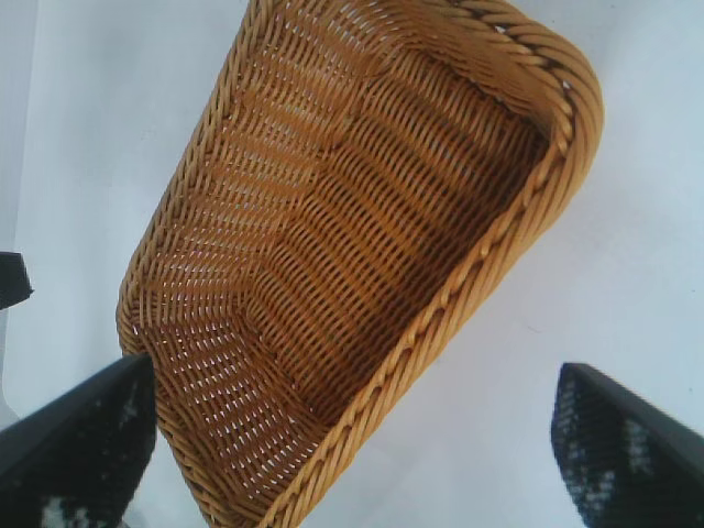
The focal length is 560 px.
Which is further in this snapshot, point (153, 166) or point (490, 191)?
point (153, 166)

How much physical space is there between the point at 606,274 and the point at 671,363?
0.147ft

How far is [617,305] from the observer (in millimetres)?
251

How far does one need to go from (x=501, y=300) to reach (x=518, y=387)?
1.70 inches

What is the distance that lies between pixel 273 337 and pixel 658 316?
231 mm

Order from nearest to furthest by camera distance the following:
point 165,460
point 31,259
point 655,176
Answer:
1. point 655,176
2. point 165,460
3. point 31,259

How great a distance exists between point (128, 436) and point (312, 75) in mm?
251

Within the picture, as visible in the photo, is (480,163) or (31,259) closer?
(480,163)

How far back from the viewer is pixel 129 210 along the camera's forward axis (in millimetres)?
492

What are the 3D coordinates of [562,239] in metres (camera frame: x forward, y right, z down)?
(0.266, 0.096, -0.009)

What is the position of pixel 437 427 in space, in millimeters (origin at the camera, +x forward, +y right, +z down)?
(304, 42, 92)

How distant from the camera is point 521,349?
10.87 inches

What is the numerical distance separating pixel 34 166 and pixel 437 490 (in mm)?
539

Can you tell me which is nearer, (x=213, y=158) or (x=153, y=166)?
(x=213, y=158)

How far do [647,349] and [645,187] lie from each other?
7.0 cm

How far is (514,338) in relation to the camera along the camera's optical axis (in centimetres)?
27.8

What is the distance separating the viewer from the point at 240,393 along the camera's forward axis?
0.344 metres

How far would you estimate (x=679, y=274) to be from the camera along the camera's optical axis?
23.7 cm

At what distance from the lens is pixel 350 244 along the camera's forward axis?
13.34 inches

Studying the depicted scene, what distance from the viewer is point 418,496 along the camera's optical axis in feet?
1.020

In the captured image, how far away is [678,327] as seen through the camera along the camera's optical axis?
237mm

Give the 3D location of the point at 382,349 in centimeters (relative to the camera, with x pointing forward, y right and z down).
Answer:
(32.4, 1.4, 5.3)

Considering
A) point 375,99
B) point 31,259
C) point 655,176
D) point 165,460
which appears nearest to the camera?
point 655,176
